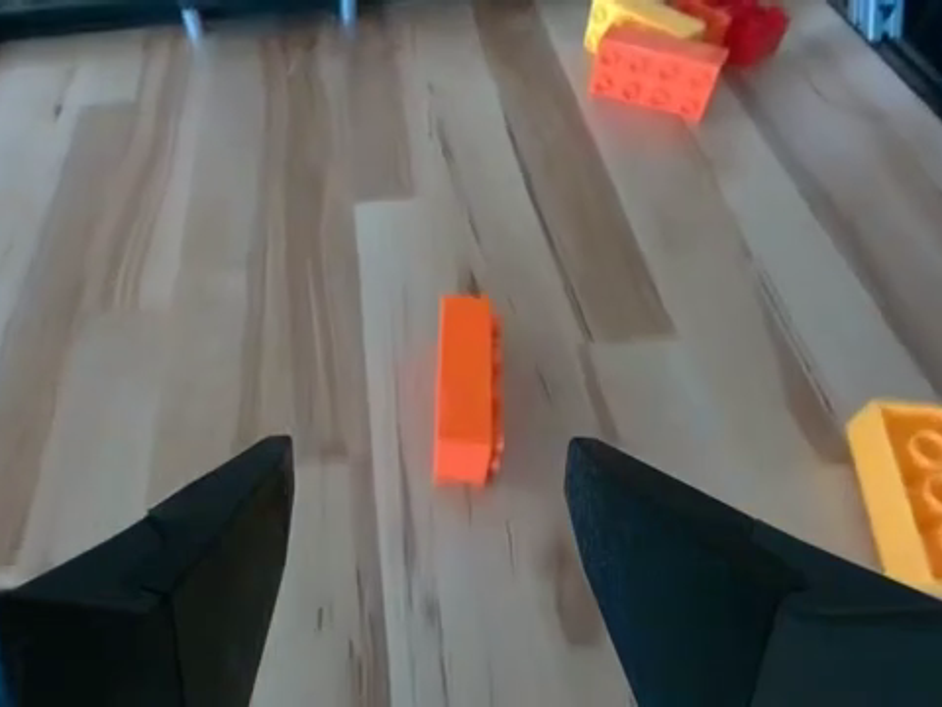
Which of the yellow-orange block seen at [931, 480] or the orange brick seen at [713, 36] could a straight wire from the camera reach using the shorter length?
The yellow-orange block.

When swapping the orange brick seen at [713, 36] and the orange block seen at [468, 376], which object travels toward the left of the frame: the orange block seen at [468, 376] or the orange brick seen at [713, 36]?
The orange brick.

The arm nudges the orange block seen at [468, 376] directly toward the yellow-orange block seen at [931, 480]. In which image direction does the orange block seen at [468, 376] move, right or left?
Right.

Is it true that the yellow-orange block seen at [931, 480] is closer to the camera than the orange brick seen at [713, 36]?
Yes.

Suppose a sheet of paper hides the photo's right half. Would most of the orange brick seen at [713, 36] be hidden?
Yes.

